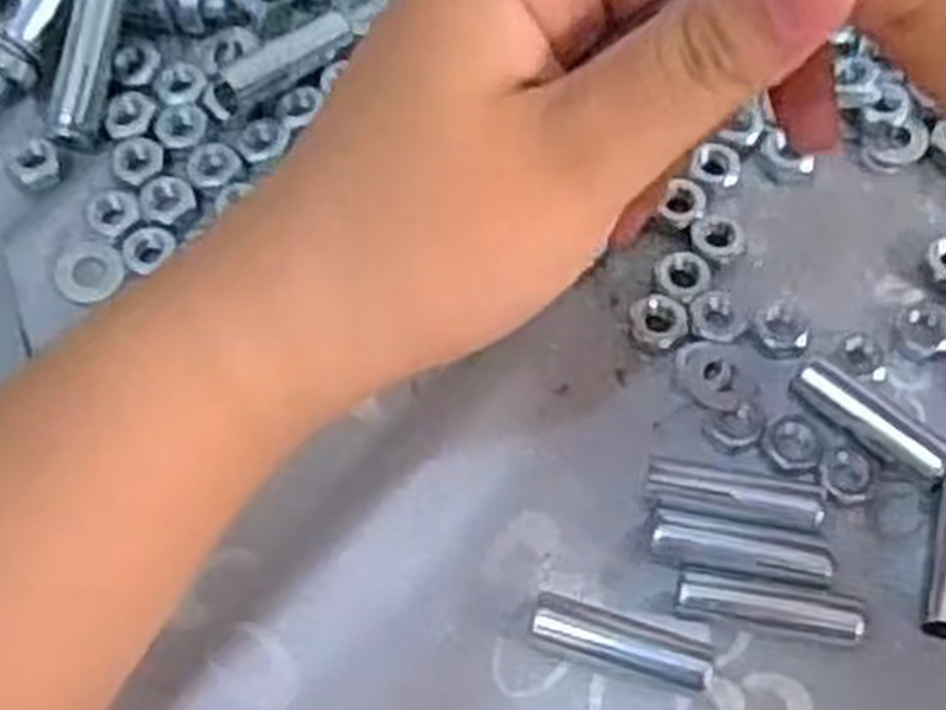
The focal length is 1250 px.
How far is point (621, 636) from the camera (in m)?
0.259
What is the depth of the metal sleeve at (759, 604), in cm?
26.6
